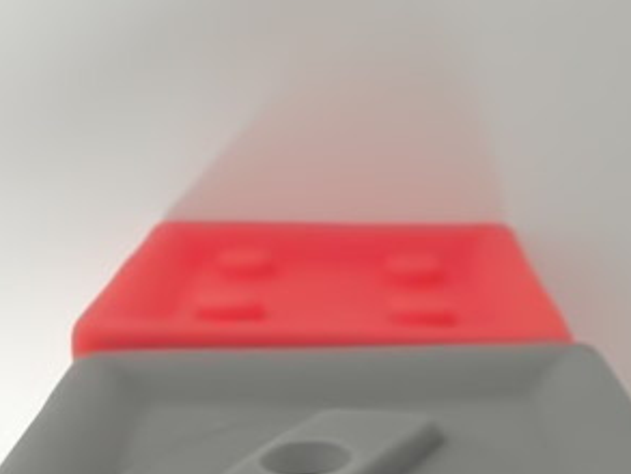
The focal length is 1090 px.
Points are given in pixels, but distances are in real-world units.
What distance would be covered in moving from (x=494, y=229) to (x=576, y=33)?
31 millimetres

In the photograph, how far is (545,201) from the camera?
16.6 centimetres

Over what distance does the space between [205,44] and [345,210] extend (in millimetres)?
32

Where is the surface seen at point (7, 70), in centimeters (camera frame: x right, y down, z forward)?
(-4.5, -2.4, 16.5)

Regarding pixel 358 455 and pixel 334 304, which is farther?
pixel 334 304

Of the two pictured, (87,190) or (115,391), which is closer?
(115,391)

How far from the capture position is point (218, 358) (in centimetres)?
10.7

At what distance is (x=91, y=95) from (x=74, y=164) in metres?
0.01

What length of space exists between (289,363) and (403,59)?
69 mm

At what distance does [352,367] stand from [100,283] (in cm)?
7.6

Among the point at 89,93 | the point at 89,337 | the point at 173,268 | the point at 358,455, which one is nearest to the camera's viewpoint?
the point at 358,455

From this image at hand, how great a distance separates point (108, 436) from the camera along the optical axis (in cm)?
9.6

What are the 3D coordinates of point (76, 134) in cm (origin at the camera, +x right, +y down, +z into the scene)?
(-3.6, -1.5, 16.7)

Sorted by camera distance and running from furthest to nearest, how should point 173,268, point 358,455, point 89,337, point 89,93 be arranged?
point 89,93
point 173,268
point 89,337
point 358,455

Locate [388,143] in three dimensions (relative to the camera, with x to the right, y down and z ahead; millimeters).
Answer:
(11, -14, 165)

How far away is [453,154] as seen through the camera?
0.540 feet

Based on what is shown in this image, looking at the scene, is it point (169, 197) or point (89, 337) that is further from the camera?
point (169, 197)

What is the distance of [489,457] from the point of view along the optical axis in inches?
3.66

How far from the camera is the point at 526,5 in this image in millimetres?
159

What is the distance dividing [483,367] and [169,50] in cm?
7.9

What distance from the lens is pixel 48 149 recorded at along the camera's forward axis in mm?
167

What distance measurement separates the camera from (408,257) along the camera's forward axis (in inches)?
6.03

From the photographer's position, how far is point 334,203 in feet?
0.55
